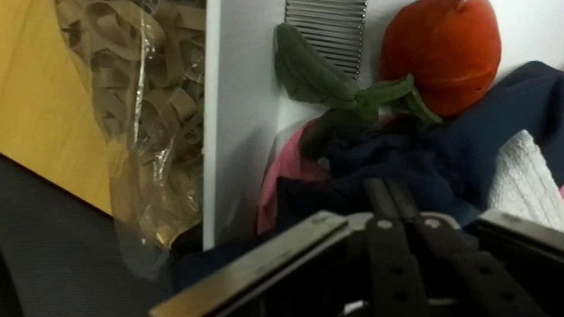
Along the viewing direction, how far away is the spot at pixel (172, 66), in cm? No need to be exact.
25 centimeters or so.
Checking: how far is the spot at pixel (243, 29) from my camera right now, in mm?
The camera is 220 millimeters from the spot at pixel (243, 29).
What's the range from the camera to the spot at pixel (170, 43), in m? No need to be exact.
The depth is 0.25 meters.
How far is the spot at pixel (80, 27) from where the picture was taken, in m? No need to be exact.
I'd estimate 0.26 meters.
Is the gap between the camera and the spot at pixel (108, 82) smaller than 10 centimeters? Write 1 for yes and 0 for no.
0
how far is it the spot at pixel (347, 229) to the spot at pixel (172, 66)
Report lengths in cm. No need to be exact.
17 centimeters
